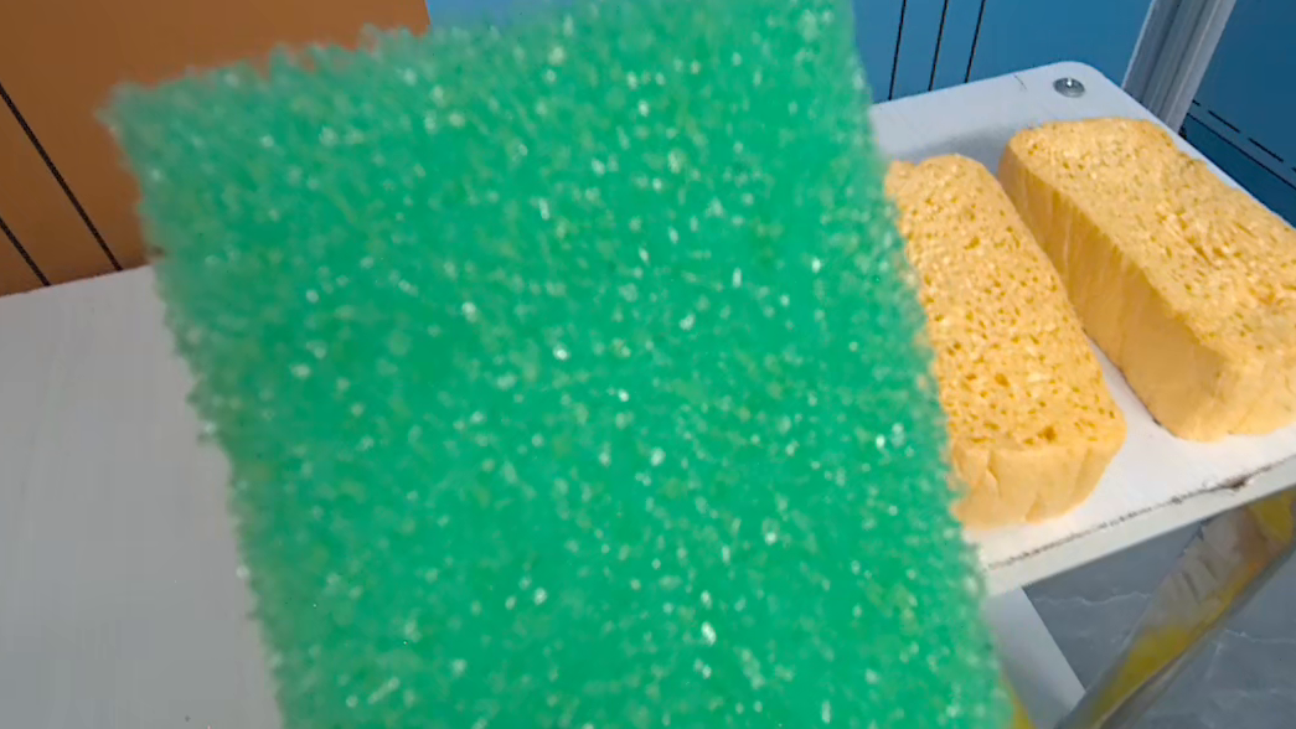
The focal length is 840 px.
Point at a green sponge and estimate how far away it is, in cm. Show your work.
Location: (531, 268)
Opposite edges: (277, 691), (957, 530)
Span in pixels = √((957 - 277)² + (691 - 530)²) = 699 px
Real span ≈ 6.5 cm
Depth = focal length × real span / span in pixels = 840 × 6.5 / 699 = 7.8 cm
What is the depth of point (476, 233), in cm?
7.6
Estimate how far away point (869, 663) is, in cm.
8.1
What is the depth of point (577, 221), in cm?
7.8
